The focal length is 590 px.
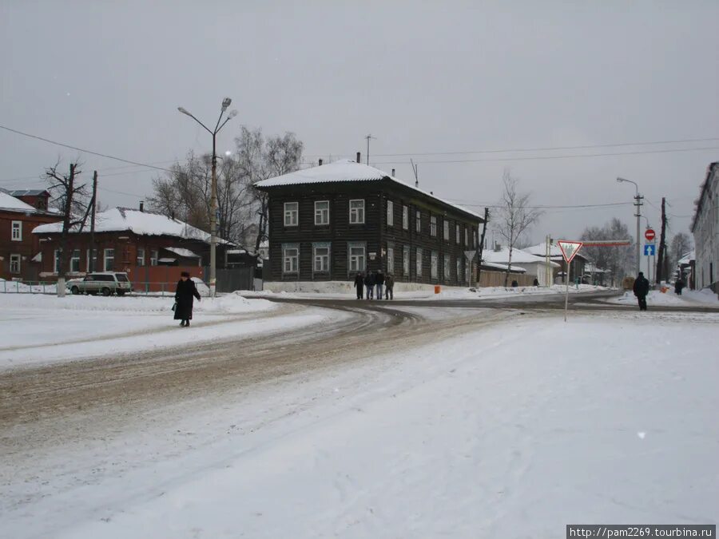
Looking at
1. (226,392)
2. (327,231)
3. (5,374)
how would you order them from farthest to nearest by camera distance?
(327,231), (5,374), (226,392)

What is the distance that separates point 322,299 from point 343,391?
2719 cm

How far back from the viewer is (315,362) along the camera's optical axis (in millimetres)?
10156

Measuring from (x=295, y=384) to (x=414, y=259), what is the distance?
41.7m

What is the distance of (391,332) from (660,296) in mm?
26591

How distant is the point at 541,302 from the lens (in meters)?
30.2

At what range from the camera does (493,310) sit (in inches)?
914

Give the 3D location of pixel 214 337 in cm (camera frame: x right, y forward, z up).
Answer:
(-354, 1443, -166)

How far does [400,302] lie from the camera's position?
30.5 metres

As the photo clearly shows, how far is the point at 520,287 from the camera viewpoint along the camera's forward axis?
62.4 metres

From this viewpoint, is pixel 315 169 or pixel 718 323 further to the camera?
pixel 315 169

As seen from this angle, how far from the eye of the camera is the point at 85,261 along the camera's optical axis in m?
53.6

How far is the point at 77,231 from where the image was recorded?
55062 millimetres

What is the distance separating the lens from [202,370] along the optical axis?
9227mm

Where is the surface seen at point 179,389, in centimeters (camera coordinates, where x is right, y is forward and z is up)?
(-235, 771, -156)

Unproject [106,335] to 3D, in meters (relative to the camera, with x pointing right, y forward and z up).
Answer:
(-6.35, 14.85, -1.66)

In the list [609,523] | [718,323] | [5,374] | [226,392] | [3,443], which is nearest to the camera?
[609,523]

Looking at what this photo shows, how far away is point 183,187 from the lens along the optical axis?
2404 inches

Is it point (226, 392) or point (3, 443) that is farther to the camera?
point (226, 392)

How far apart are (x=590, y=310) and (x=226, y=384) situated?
63.6 feet

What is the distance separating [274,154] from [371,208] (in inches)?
608

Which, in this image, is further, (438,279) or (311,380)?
(438,279)

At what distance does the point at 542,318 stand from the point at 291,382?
493 inches
